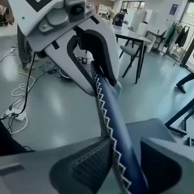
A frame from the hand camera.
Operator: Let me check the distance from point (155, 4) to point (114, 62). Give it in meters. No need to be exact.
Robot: 5.50m
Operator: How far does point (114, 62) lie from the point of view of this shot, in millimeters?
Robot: 147mm
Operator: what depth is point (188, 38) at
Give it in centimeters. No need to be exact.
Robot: 237cm
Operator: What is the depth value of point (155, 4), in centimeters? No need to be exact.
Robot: 307cm
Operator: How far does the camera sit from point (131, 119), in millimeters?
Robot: 1179mm
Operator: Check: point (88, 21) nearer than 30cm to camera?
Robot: yep
